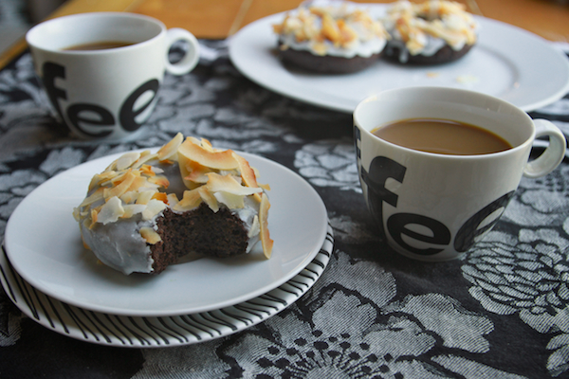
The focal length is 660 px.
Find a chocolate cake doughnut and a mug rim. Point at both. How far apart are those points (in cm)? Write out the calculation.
Chocolate cake doughnut: pixel (174, 207), depth ≈ 29.8 cm
Mug rim: pixel (442, 154), depth ≈ 28.7 cm
Offset across the image ≈ 12.1 cm
Depth offset = 29.8 - 28.7 = 1.1 cm
Total distance = √(offset across the image² + depth offset²) = √(12.1² + 1.1²) = 12.1 cm
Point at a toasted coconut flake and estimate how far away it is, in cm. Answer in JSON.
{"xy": [265, 226], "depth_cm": 30.0}
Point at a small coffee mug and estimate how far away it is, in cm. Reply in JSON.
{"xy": [445, 182], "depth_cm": 29.1}
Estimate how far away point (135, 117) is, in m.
0.437
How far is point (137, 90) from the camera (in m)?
0.427
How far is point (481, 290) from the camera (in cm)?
30.5
